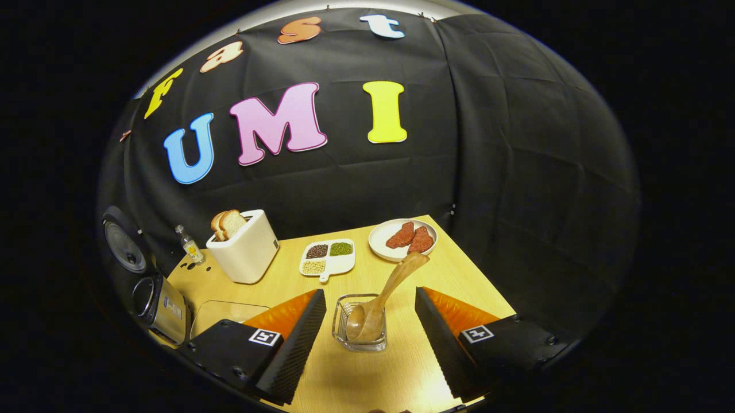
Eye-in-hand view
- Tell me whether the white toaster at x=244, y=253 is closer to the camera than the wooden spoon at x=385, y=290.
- no
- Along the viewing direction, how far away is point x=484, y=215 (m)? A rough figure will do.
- 0.74m
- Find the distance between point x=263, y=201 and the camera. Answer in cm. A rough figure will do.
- 65cm
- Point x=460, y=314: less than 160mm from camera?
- yes
